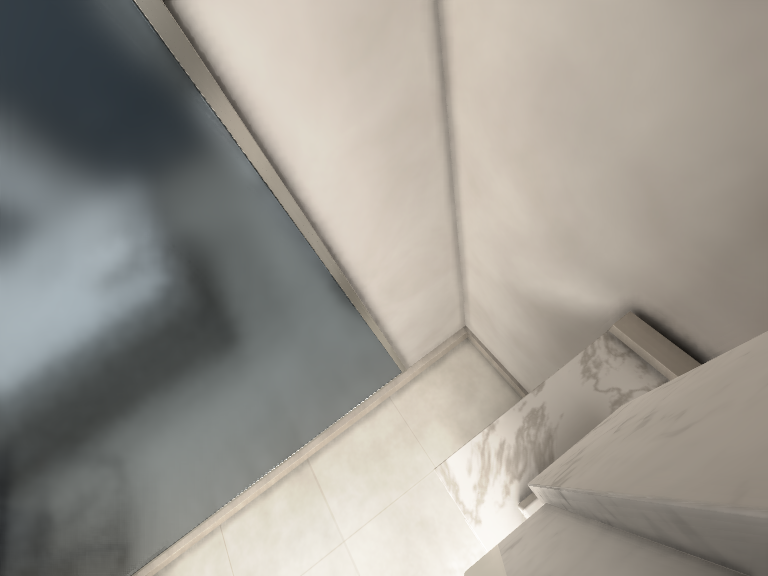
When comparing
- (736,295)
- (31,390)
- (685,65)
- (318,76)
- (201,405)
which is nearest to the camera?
(685,65)

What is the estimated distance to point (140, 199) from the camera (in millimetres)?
582

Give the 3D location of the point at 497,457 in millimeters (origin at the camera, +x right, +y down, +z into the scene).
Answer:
(221, 330, 652)

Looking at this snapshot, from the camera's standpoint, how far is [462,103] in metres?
0.782

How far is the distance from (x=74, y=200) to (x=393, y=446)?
1.797m

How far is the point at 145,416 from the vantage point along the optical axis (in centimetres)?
96.8

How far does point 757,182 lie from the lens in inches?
15.83

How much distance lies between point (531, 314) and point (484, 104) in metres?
0.719

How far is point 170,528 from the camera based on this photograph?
1604mm

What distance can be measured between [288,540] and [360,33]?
2221 millimetres

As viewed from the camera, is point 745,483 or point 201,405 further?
point 201,405

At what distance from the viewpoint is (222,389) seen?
1084 millimetres

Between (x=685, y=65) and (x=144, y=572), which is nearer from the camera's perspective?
(x=685, y=65)

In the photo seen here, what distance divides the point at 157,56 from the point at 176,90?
0.045 metres

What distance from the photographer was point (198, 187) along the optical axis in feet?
2.040

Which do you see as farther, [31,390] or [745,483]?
[31,390]

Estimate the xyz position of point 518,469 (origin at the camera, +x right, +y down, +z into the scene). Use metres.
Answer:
(0.255, 0.344, 0.635)

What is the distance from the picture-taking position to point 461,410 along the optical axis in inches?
74.78

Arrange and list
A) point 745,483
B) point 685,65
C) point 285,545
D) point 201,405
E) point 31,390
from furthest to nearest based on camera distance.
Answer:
point 285,545 → point 201,405 → point 31,390 → point 685,65 → point 745,483

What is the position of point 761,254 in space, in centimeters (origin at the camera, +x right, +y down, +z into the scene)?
(50.2, -4.5, 44.5)

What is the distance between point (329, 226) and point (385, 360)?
3.086 ft

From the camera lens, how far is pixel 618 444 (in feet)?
0.814

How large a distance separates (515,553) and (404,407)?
1.764 m
